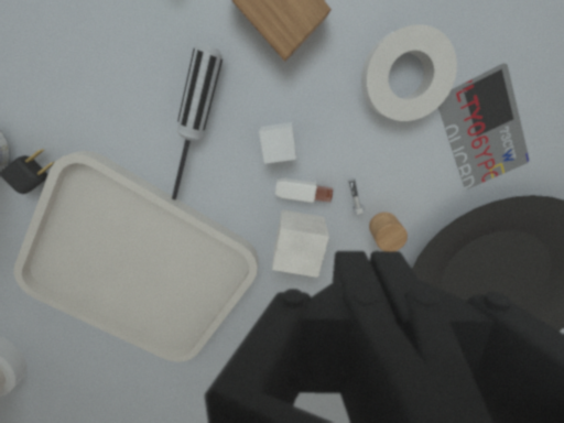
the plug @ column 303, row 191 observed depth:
26.2 cm.
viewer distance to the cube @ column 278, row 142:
23.4 cm.
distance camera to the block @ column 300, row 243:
25.0 cm.
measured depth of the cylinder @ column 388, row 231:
25.7 cm.
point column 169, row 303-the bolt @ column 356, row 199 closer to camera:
The bolt @ column 356, row 199.
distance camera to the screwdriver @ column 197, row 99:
22.8 cm.
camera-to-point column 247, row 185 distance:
27.4 cm.
